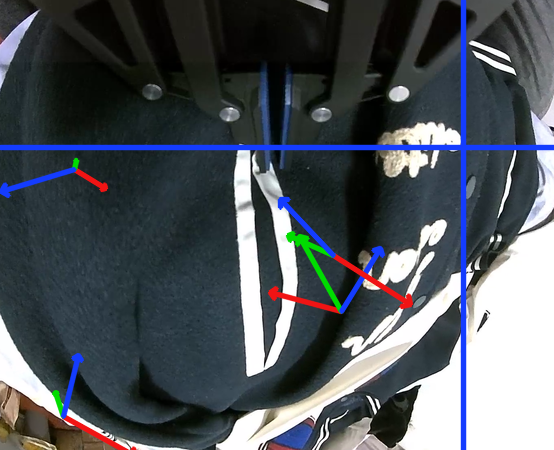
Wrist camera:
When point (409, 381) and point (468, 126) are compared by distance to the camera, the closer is point (468, 126).
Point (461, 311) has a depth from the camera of 34.7 cm.
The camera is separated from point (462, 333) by 35.1 cm.
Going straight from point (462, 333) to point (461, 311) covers 5.5 cm.
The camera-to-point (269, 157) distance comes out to 10.0 cm.
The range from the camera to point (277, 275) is 11.4 cm.
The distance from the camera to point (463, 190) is 12.9 cm.
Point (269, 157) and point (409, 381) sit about 56.9 cm from each other.
